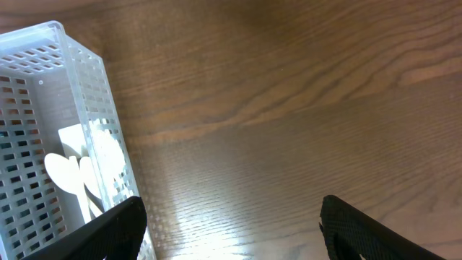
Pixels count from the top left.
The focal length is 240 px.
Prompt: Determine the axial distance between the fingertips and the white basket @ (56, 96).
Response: Approx. 235 millimetres.

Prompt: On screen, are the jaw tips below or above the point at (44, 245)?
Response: In the frame, the jaw tips are above the point at (44, 245).

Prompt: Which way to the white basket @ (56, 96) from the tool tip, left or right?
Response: The answer is left.

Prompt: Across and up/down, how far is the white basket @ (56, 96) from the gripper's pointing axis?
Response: Move the gripper 238 millimetres left and 21 millimetres down.

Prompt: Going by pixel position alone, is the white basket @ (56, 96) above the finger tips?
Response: Yes.

